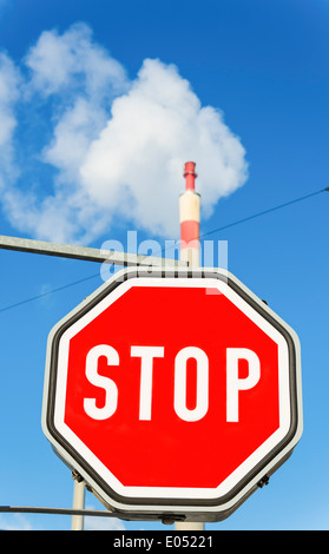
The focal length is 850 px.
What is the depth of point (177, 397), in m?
2.948
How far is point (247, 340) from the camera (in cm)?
305.9
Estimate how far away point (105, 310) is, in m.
3.114
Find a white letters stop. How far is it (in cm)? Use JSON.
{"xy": [178, 380], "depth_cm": 296.4}
